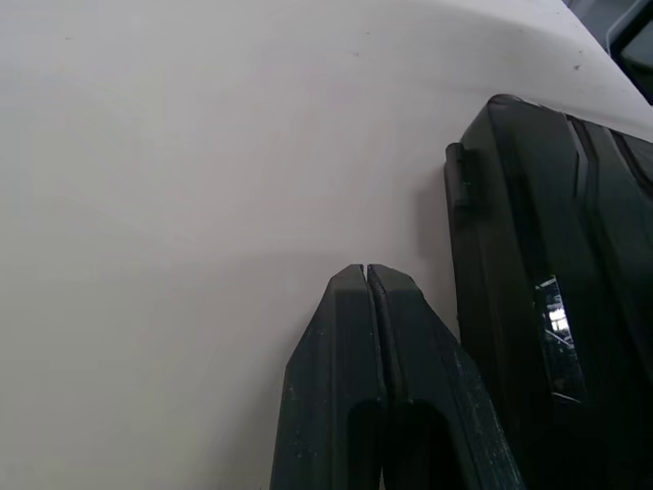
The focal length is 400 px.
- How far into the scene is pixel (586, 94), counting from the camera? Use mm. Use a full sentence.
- Pixel (586, 94) appears at a camera distance of 211 mm.
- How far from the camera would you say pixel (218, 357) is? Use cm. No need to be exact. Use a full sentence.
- Seen from the camera, pixel (218, 357) lies at a depth of 9 cm.
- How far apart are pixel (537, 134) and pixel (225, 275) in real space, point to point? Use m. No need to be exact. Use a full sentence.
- The real-world distance between pixel (537, 134) and pixel (225, 275) is approximately 0.10 m.
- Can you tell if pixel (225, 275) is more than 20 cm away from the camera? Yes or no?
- no
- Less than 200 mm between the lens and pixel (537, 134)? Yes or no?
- yes
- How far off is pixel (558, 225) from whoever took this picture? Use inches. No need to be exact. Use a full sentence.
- In camera coordinates, pixel (558, 225) has a depth of 4 in.
